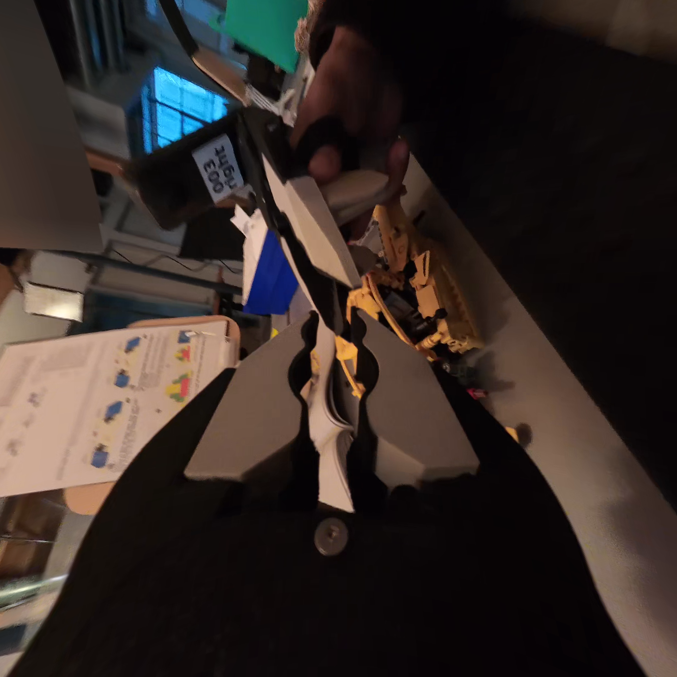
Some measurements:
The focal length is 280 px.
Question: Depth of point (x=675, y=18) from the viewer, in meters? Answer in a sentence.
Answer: The range from the camera to point (x=675, y=18) is 0.126 m.

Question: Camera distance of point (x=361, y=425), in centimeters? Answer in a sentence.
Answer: Point (x=361, y=425) has a depth from the camera of 7.7 cm.

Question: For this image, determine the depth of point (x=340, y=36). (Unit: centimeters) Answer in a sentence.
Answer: From the lens, point (x=340, y=36) is about 19.1 cm away.

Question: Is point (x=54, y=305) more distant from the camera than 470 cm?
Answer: No

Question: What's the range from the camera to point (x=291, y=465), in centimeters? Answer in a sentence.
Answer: The camera sees point (x=291, y=465) at a depth of 7.0 cm.

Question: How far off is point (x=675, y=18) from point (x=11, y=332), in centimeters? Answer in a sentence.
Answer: Point (x=11, y=332) and point (x=675, y=18) sit about 522.3 cm from each other.

